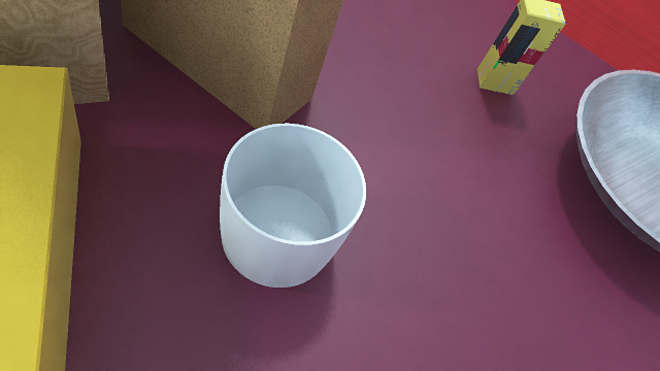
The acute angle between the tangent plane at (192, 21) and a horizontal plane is 90°.
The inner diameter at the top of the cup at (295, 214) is 2.2 inches.
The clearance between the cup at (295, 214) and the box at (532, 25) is 5.7 inches.
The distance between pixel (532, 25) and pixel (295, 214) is 6.8 inches.
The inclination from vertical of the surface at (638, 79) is 29°.
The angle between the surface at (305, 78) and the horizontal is 90°.
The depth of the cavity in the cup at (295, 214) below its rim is 1.7 inches.
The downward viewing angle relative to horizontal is 54°.
